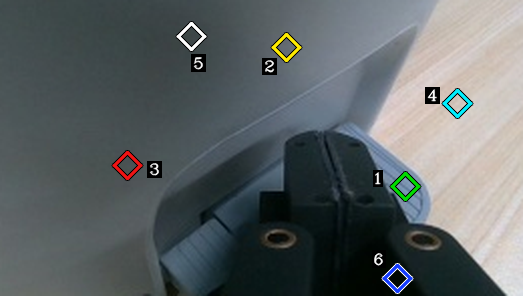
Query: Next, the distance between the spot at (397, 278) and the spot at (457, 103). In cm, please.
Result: 14.1
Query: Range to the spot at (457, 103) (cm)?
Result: 18.5
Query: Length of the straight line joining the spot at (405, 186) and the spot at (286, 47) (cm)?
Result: 5.4
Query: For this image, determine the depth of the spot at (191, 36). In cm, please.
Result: 5.4
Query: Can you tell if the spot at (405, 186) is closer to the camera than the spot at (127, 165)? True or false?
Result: false
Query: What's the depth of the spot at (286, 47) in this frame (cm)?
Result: 6.8
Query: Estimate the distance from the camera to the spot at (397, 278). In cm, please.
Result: 6.6
